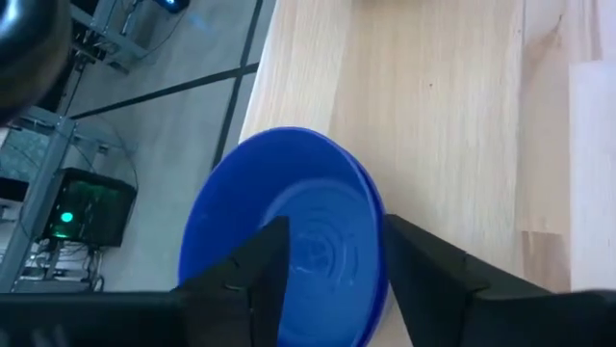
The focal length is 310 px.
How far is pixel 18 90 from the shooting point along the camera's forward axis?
10.7cm

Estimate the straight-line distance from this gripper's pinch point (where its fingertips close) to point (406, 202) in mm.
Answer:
72

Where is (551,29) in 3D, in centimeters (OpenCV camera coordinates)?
(22.6, -13.8, 28.8)

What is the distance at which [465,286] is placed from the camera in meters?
0.06

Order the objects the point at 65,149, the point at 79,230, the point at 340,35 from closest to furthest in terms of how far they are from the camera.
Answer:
the point at 340,35
the point at 79,230
the point at 65,149

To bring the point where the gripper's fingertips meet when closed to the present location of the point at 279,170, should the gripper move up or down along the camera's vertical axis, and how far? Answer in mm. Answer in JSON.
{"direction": "up", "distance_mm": 23}

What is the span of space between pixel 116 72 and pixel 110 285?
97.06 inches

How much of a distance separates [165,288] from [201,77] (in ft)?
5.00

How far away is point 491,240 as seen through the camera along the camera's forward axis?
0.14 metres

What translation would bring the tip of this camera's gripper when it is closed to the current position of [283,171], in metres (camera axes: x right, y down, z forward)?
(-0.027, -0.023, 0.090)

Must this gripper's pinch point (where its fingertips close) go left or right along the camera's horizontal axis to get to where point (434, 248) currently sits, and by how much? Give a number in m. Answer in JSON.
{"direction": "right", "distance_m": 0.021}

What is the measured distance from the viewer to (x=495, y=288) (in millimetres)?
59

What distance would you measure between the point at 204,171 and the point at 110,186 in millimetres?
894

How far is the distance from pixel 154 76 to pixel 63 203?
140.1cm

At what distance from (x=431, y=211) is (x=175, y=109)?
2633mm

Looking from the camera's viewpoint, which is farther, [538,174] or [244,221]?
[538,174]

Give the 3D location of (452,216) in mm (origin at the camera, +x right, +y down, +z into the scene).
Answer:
(70, 19, 152)

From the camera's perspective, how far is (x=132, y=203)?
2419 mm

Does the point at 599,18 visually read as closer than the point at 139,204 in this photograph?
Yes

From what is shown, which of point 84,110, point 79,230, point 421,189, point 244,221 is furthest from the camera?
point 84,110

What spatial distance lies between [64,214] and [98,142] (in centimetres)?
81.9

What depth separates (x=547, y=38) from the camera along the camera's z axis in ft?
0.94

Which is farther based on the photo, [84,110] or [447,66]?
[84,110]

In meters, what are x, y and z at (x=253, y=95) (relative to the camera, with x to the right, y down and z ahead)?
(-0.052, -0.074, 0.283)

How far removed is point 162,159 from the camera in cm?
236.2

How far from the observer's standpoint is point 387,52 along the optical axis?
203 mm

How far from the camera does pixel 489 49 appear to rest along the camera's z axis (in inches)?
6.48
